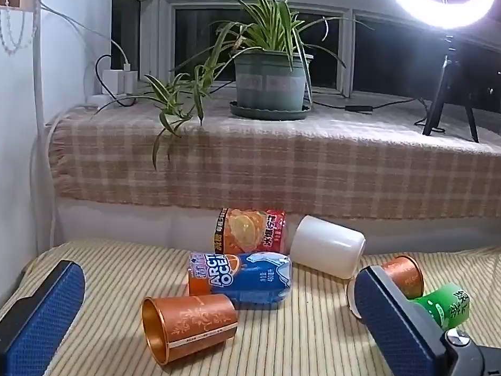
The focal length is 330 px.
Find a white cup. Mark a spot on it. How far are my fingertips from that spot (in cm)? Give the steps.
Where the fingertips would meet: pixel (215, 258), depth ~ 13.1 cm
White cup: pixel (322, 245), depth ~ 42.4 cm
Forward = object depth - fingertip depth = 42.4 - 13.1 = 29.3 cm
Right of the fingertips ~ 14.4 cm
Down from the fingertips ~ 6.5 cm
Total distance = sqrt(forward**2 + right**2 + down**2) = sqrt(29.3**2 + 14.4**2 + 6.5**2) = 33.3 cm
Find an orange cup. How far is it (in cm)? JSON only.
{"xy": [180, 327], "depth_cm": 27.7}
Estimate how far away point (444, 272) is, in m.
0.413
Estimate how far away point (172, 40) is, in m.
1.118
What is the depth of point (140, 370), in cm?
27.9
